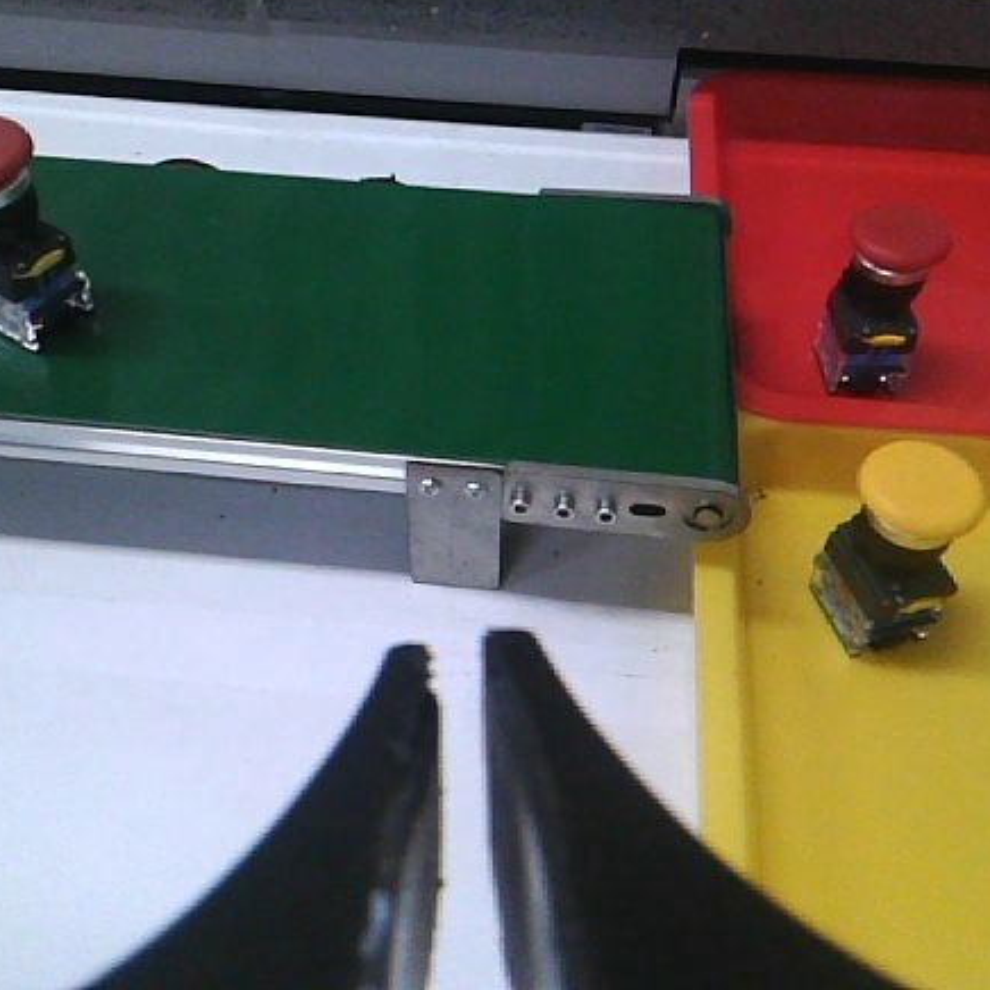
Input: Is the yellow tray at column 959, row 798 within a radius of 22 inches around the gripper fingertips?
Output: yes
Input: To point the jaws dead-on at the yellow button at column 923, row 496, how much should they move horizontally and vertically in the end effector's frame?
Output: 5.6 inches right; 2.9 inches down
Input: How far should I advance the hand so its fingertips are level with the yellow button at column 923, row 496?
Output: 8.6 inches
